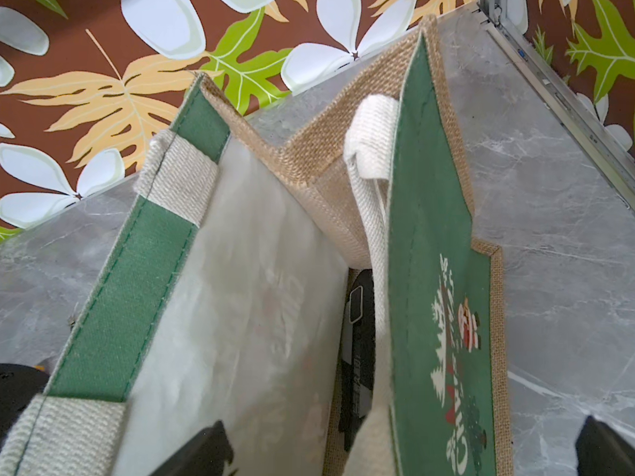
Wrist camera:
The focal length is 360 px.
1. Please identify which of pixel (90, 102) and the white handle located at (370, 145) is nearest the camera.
white handle located at (370, 145)
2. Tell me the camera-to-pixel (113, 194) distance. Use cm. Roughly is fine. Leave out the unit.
63
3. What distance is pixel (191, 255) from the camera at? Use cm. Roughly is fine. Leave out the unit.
21
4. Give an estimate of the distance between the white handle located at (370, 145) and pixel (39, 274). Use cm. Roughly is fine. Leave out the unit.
63
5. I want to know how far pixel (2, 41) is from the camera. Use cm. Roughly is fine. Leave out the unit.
50
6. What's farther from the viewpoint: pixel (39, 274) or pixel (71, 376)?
pixel (39, 274)
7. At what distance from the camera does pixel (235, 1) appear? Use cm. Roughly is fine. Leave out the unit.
50
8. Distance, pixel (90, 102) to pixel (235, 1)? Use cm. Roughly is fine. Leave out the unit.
24
